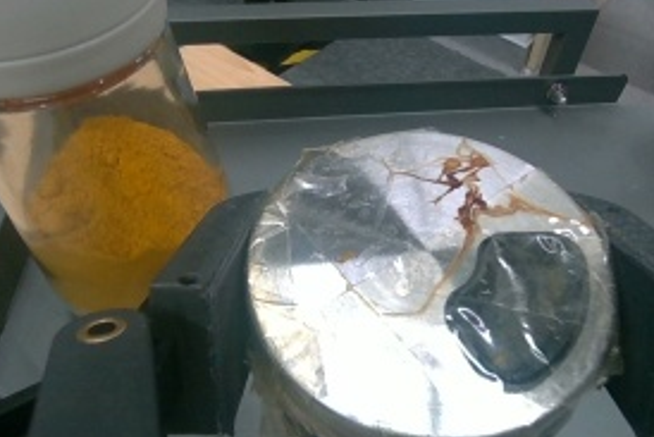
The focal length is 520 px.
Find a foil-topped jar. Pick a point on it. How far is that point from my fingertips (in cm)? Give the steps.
Where the fingertips would meet: pixel (407, 224), depth ~ 11.2 cm
Foil-topped jar: pixel (433, 280), depth ~ 7.5 cm
Ahead = object depth - fingertip depth = 7.5 - 11.2 = -3.7 cm
Right of the fingertips ~ 0.1 cm
Down from the fingertips ~ 0.6 cm
Straight-line distance = sqrt(ahead**2 + right**2 + down**2) = sqrt((-3.7)**2 + 0.1**2 + 0.6**2) = 3.7 cm
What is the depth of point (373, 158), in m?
0.087
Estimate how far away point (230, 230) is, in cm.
8.3
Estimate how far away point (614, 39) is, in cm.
177.9
